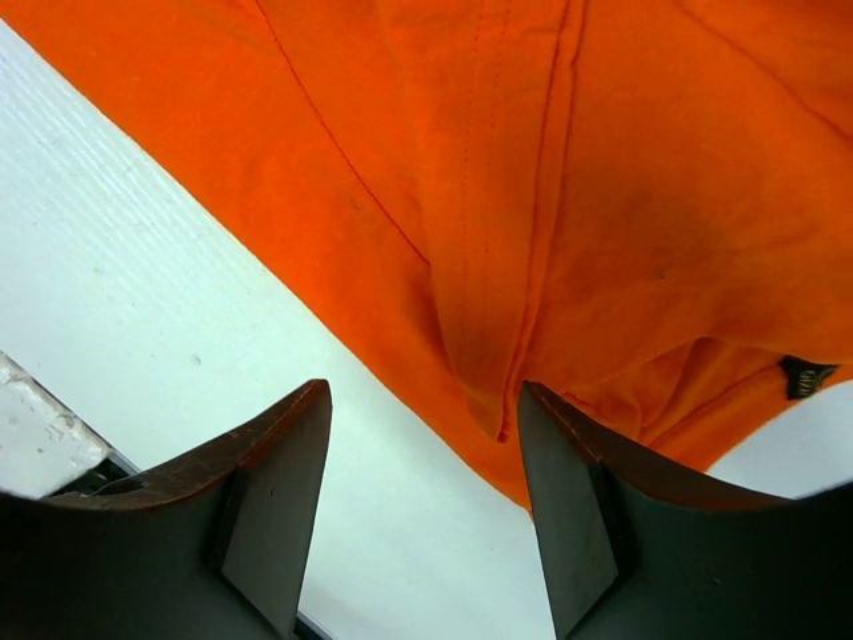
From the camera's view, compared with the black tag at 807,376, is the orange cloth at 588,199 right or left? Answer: left
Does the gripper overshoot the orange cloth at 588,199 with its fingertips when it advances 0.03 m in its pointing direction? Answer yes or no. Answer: no
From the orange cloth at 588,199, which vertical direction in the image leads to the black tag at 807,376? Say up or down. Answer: down
